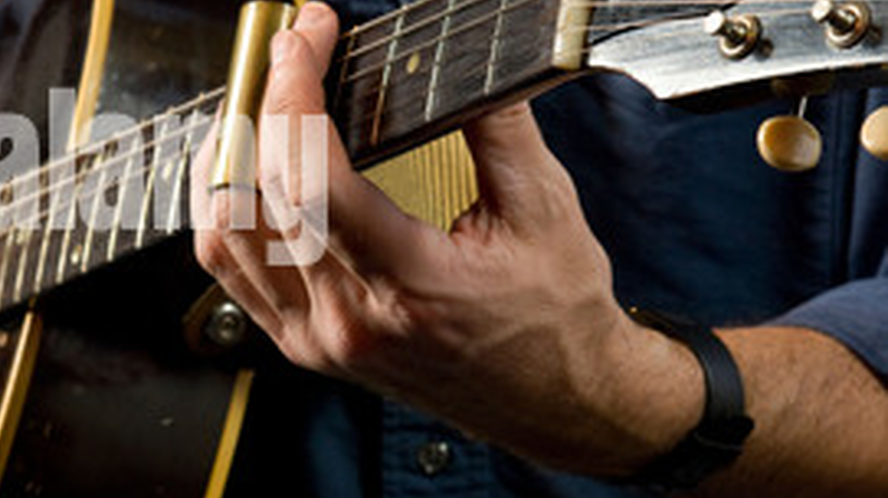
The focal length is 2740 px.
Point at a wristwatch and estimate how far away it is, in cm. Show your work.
Location: (715, 417)
Edge pixels: (699, 325), (702, 479)
Size in pixels = sqrt((702 - 699)^2 + (479 - 325)^2) = 154 px
Physical size: about 8.2 cm
Depth = focal length * physical size / size in pixels = 2740 * 8.2 / 154 = 145.9 cm
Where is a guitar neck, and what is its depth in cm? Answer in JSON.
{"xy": [155, 155], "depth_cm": 151.9}
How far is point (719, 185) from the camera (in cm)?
157.0
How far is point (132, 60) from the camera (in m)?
1.62
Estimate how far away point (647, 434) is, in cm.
145.9
